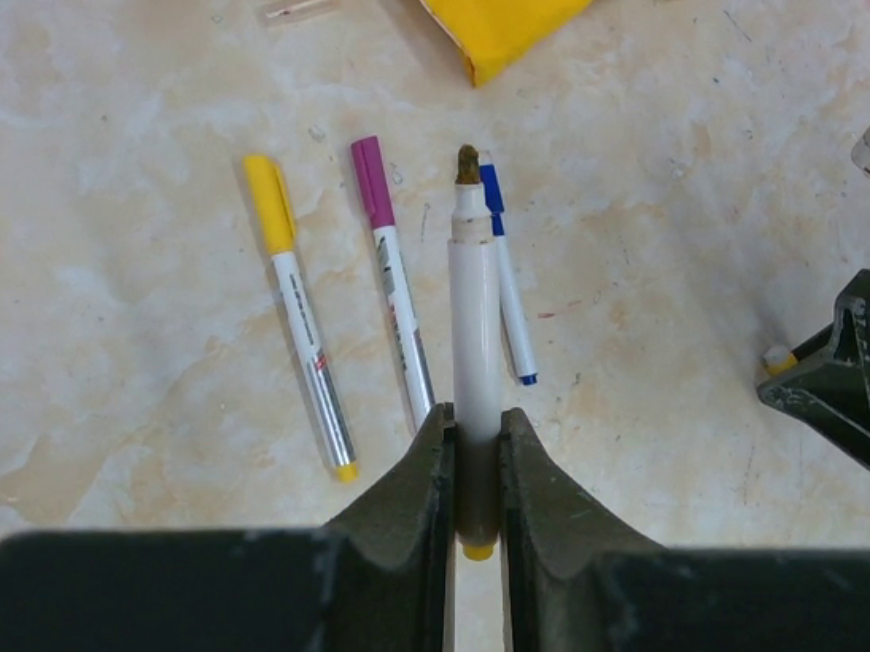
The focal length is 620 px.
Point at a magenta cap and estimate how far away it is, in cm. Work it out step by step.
Location: (366, 153)
Edges: (363, 138), (381, 227)
Span in pixels = sqrt((381 - 363)**2 + (227 - 138)**2) = 91 px
Real span ~ 3.9 cm
Depth = focal length * real span / span in pixels = 620 * 3.9 / 91 = 26.6 cm
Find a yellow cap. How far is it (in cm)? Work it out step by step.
Location: (264, 175)
Edges: (257, 154), (286, 252)
Span in pixels = sqrt((286 - 257)**2 + (252 - 154)**2) = 102 px
Real span ~ 4.2 cm
Depth = focal length * real span / span in pixels = 620 * 4.2 / 102 = 25.5 cm
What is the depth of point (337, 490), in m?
0.268
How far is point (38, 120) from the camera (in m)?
0.238
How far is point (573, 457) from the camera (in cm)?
30.6
